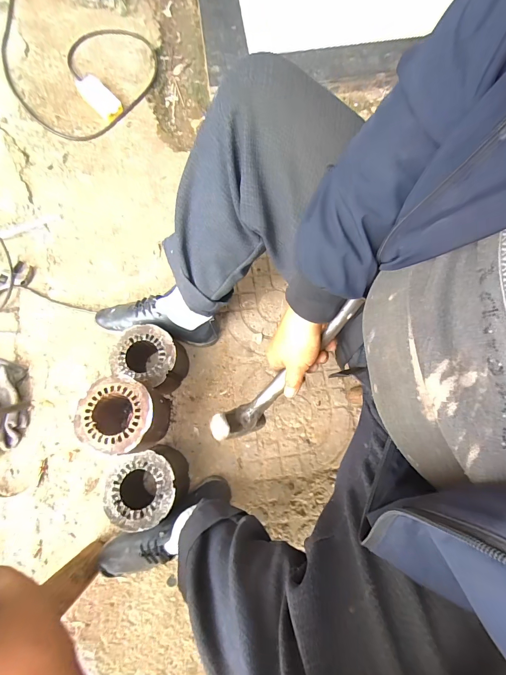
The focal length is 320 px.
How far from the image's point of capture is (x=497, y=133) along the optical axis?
0.178m

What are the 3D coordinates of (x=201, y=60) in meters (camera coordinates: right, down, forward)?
(-0.156, -0.841, 0.973)

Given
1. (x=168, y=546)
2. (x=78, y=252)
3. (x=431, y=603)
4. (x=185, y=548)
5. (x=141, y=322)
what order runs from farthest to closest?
(x=78, y=252)
(x=141, y=322)
(x=168, y=546)
(x=185, y=548)
(x=431, y=603)

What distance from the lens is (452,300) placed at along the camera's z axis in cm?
23.5

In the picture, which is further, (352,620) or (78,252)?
(78,252)

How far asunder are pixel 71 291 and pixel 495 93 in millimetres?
866

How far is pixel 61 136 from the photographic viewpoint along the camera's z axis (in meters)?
0.889

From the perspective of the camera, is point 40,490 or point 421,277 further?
point 40,490

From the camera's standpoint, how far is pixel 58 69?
0.937 metres

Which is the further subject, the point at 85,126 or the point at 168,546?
the point at 85,126

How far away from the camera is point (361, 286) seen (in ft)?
1.147

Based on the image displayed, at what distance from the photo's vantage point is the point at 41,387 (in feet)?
2.445

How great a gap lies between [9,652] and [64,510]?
0.594m

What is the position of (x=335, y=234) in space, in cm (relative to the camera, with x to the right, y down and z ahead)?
(8.5, -10.6, 33.1)

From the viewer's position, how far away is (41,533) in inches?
25.73

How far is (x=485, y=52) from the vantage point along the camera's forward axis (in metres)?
0.205

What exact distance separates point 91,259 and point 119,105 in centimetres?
45.6

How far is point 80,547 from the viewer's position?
0.648 metres

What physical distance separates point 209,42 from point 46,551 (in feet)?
4.425

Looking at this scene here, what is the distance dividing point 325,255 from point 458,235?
0.140 meters

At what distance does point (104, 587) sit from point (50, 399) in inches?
15.83

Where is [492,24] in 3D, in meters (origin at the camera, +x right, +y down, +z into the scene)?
(0.149, -0.195, 0.199)

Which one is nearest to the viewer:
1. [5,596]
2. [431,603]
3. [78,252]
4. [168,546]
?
[5,596]
